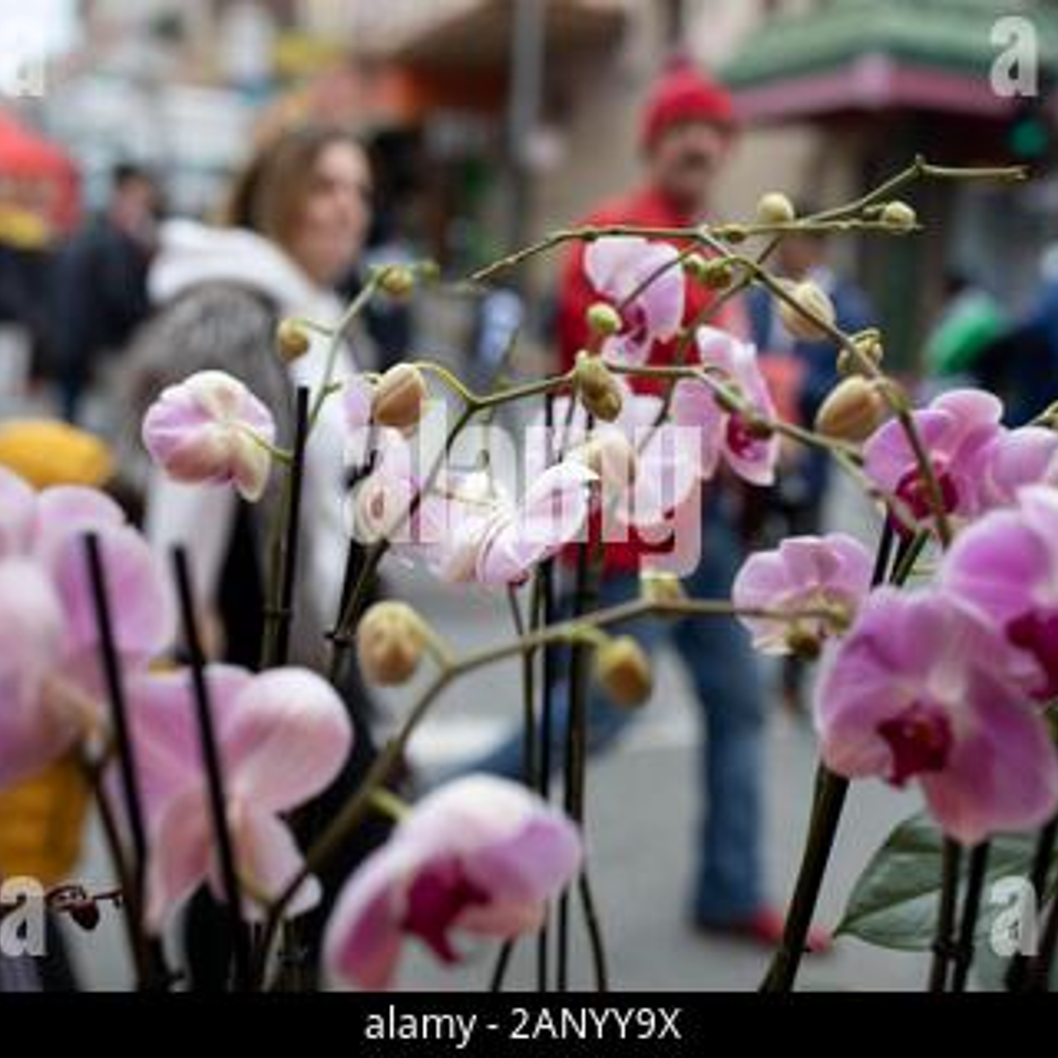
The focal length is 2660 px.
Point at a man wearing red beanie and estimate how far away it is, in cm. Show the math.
Location: (699, 639)
Endpoints: (659, 84), (712, 930)
Size in pixels = √((712 - 659)² + (930 - 84)²) = 848 px
Physical size ≈ 153.8 cm
Depth = focal length × physical size / size in pixels = 2660 × 153.8 / 848 = 482.4 cm
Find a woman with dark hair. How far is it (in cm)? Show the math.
Location: (233, 335)
Endpoints: (219, 983), (266, 143)
Size in pixels = √((266 - 219)² + (983 - 143)²) = 841 px
Physical size ≈ 125.9 cm
Depth = focal length × physical size / size in pixels = 2660 × 125.9 / 841 = 398.2 cm
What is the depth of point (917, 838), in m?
2.150
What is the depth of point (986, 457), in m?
2.004
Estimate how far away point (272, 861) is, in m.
1.880
